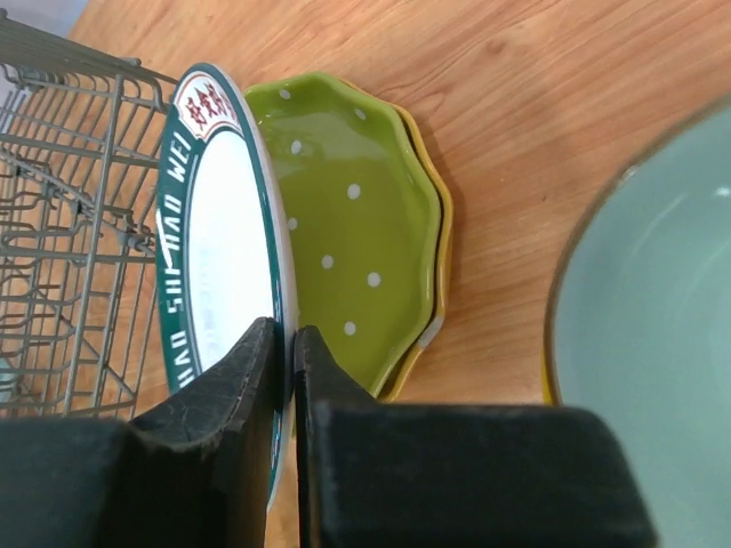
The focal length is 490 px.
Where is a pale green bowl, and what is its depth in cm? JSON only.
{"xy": [672, 319], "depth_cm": 12.5}
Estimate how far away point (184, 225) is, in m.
0.262
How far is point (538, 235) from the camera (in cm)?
21.6
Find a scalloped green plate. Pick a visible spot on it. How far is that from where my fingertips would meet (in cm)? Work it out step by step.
Where the fingertips would meet: pixel (286, 330), depth ≈ 14.9 cm
Scalloped green plate: pixel (362, 208), depth ≈ 25.1 cm
Forward = object depth - fingertip depth = 25.1 - 14.9 = 10.2 cm
Right of the fingertips ≈ 3.5 cm
Down from the fingertips ≈ -5.0 cm
Total distance = sqrt(forward^2 + right^2 + down^2) = sqrt(10.2^2 + 3.5^2 + (-5.0)^2) = 11.9 cm
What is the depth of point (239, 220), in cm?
21.8
